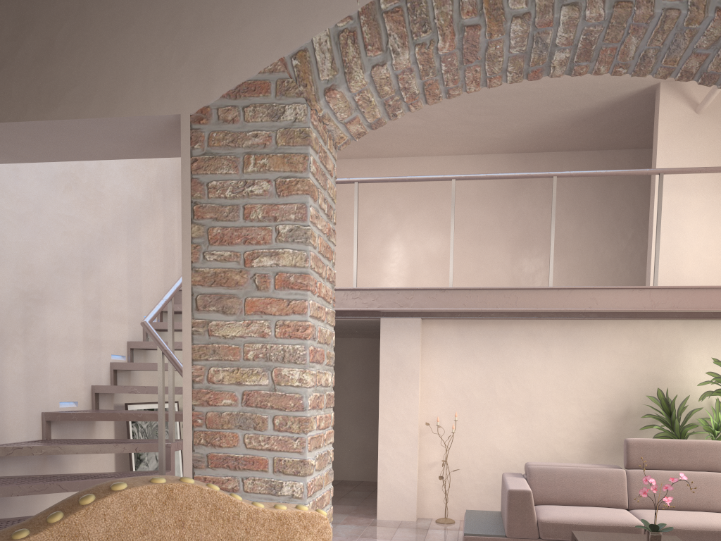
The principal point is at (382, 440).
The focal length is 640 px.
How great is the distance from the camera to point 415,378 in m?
6.31

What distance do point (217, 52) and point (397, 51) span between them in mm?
598

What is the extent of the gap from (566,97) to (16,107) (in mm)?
5670

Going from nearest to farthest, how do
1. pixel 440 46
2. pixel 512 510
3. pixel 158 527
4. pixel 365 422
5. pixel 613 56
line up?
1. pixel 158 527
2. pixel 440 46
3. pixel 613 56
4. pixel 512 510
5. pixel 365 422

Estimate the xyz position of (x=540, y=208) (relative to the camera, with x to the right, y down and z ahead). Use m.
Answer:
(1.96, -2.88, 7.91)

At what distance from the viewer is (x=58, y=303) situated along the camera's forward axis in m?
4.43

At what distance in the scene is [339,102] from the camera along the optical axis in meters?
2.13

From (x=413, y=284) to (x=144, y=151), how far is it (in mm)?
5956

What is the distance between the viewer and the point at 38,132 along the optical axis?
232cm

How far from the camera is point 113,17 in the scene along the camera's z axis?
2148 mm

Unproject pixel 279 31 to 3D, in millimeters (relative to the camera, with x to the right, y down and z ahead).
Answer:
(-334, -1328, 2070)

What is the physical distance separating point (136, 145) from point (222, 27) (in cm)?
57

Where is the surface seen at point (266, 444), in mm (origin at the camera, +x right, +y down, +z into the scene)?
(-397, 13, 2191)

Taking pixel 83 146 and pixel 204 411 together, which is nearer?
pixel 204 411

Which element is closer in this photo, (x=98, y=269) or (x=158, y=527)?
(x=158, y=527)

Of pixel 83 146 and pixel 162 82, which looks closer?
pixel 162 82

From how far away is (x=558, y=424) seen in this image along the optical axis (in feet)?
20.7

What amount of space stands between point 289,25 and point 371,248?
248 inches

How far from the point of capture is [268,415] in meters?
2.19

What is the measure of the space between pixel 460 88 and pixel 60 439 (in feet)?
11.2

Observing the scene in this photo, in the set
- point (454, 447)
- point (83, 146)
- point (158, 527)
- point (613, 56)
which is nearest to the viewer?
point (158, 527)

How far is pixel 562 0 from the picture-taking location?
194cm

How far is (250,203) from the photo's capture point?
2139 mm
